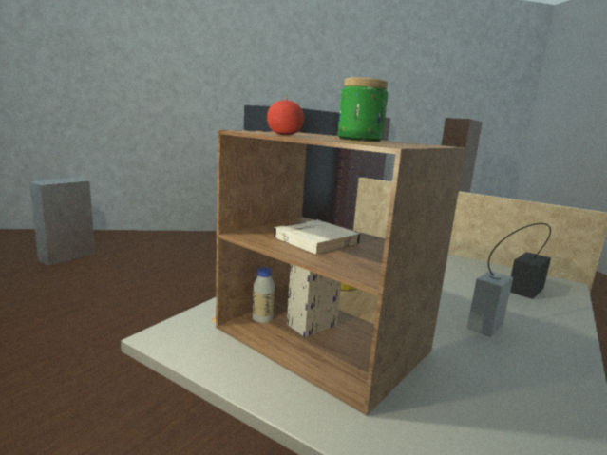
Tell me: the box near column 316, row 236 or pixel column 367, row 282, which is nearer the camera?
=> Pixel column 367, row 282
Tell me: the bottle near column 263, row 296 or the jar near column 363, row 109, which is nearer the camera?
=> The jar
Tell me: pixel column 501, row 272 or pixel column 521, row 264, which is nearer the camera?
=> Pixel column 521, row 264
Tell me: pixel column 344, row 320 or pixel column 521, row 246, which is nearer the camera?
=> Pixel column 344, row 320
